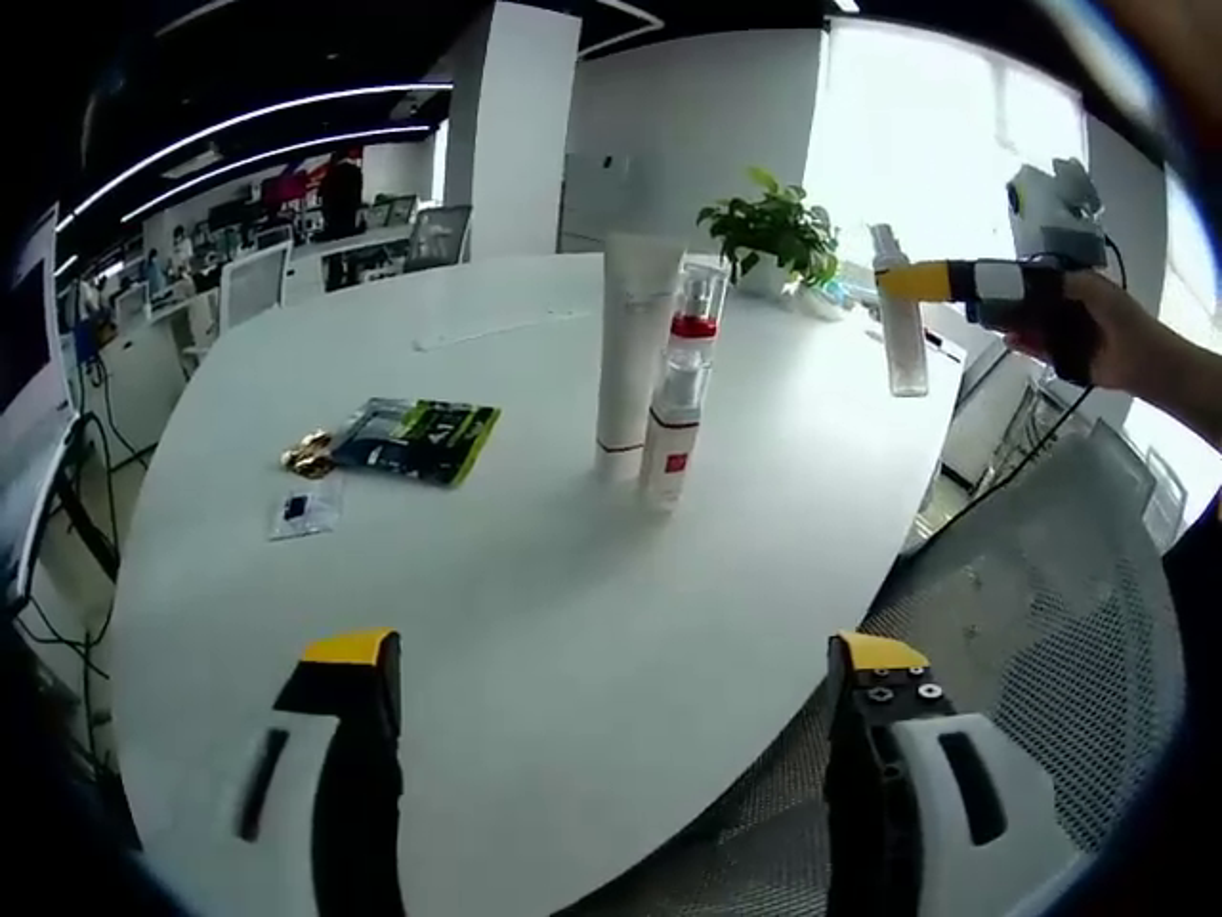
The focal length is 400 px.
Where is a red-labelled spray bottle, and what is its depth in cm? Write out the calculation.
Pixel: (680, 390)
Edges: (659, 382), (706, 392)
Size in pixels = sqrt((706 - 659)**2 + (392 - 382)**2) = 48 px
Actual size ~ 2.9 cm
Distance = focal length * actual size / size in pixels = 400 * 2.9 / 48 = 24.2 cm
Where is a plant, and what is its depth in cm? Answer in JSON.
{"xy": [791, 230], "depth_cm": 82.0}
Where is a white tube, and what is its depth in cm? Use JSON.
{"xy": [642, 266], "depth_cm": 22.6}
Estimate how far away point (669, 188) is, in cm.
256.5
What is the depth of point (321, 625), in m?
0.183
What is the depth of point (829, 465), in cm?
37.5
